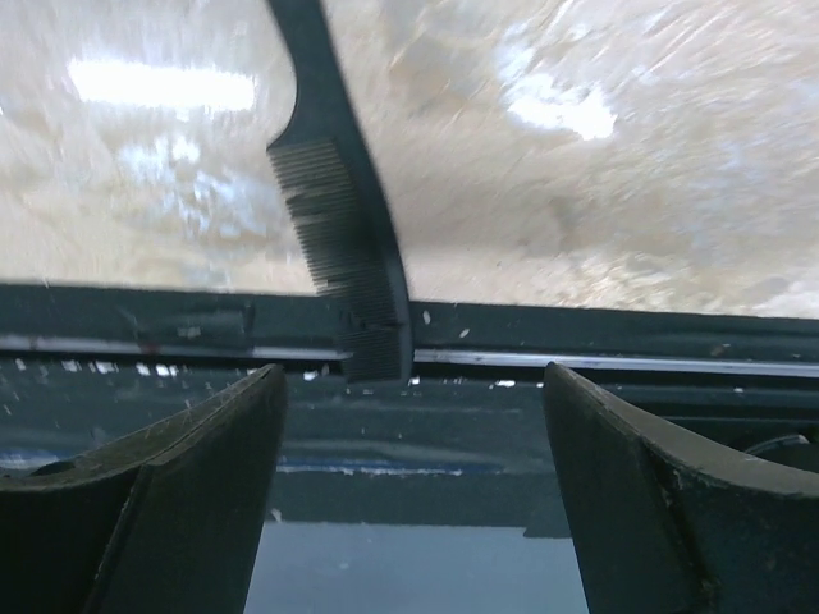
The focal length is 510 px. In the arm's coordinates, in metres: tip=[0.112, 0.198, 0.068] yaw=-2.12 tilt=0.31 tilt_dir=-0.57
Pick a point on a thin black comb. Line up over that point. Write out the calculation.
Thin black comb: at (320, 156)
Spot straight below the gripper: (415, 275)
Error right in the picture ≈ -0.033 m
Error up in the picture ≈ 0.048 m
Picture right, in the arm's axes = (cos(yaw), sin(yaw)) = (cos(-2.12), sin(-2.12)) = (-0.522, -0.853)
Picture up, in the arm's axes = (-sin(yaw), cos(yaw)) = (0.853, -0.522)
Move = error right * picture right + error up * picture up = -0.033 * (-0.522, -0.853) + 0.048 * (0.853, -0.522) = (0.058, 0.003) m
Goal = tip + move = (0.112, 0.198) + (0.058, 0.003) = (0.170, 0.201) m
Length of the move = sqrt(0.058^2 + 0.003^2) = 0.058 m
Lined up to begin with (within 0.02 m)? 0.058 >= 0.02, so no
